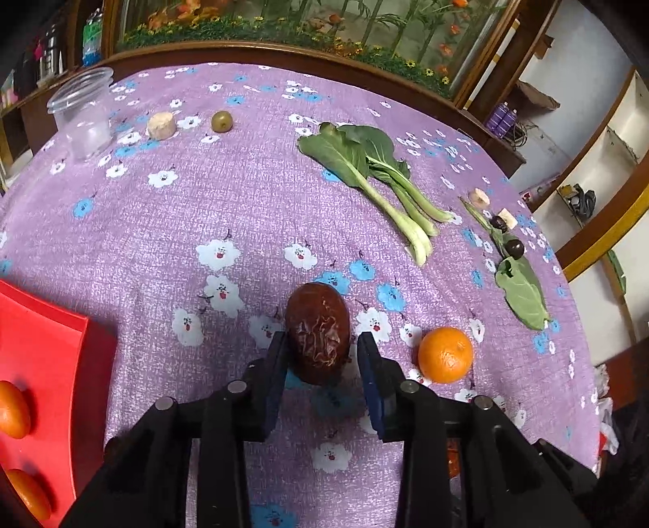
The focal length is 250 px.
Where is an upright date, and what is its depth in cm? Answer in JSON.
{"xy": [319, 331], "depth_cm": 11.0}
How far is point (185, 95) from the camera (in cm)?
24.3
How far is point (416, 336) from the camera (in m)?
0.16
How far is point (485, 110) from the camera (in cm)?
101.4
